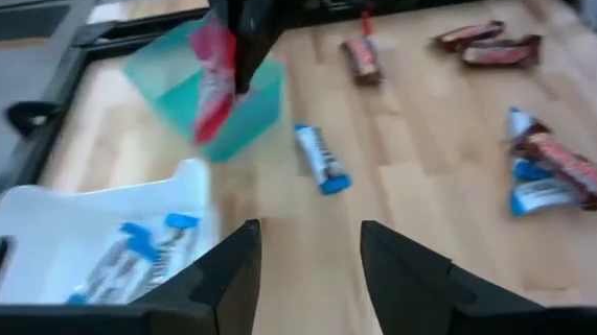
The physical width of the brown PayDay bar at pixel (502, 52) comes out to 3.2cm.
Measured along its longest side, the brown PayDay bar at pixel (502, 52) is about 9.1cm.
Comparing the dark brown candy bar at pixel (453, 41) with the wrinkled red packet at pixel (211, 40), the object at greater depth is the dark brown candy bar.
